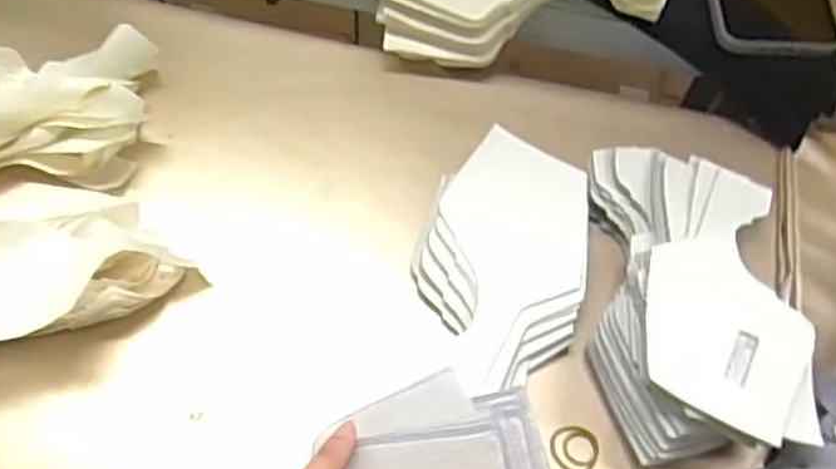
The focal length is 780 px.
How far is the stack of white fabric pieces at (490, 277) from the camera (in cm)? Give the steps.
Opposite edges: (498, 125), (498, 392)
True size ≈ 16.6 cm
Apparent size = 392 - 125 = 267 px
Distance from the camera = focal length × true size / apparent size = 780 × 16.6 / 267 = 48.5 cm
